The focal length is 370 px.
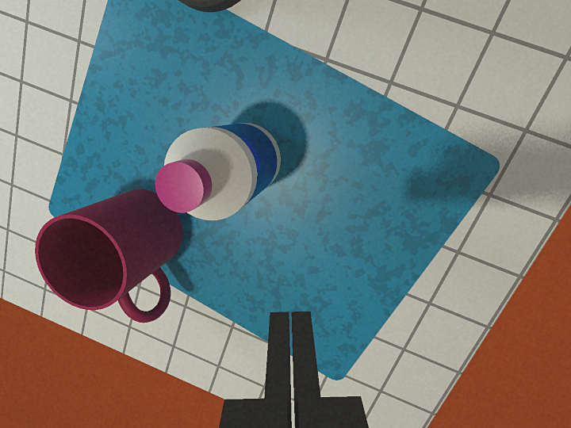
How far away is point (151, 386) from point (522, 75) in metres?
1.608

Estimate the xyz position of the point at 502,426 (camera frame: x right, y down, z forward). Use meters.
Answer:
(0.722, 0.709, 1.217)

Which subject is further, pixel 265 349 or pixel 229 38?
pixel 265 349

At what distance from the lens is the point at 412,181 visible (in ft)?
1.029

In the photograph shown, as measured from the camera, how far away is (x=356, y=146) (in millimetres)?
315

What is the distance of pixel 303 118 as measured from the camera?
317mm

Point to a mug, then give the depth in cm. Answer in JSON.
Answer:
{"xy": [96, 260], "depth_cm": 35.2}

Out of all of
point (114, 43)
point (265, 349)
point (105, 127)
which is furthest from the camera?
point (265, 349)

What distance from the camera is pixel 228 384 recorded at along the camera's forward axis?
0.413 meters

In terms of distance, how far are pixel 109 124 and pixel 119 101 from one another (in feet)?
0.082

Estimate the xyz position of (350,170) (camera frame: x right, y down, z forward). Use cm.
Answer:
(5.8, -3.8, 32.1)

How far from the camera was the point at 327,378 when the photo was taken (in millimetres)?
385

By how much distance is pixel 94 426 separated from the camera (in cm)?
160.2

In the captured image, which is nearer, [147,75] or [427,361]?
[147,75]

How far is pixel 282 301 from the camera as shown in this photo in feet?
1.214

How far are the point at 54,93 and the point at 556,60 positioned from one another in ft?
1.428

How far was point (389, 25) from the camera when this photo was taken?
28.6 centimetres

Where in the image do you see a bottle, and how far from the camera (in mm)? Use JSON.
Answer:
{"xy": [217, 170], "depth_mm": 226}

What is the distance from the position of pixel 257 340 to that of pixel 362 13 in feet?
1.058
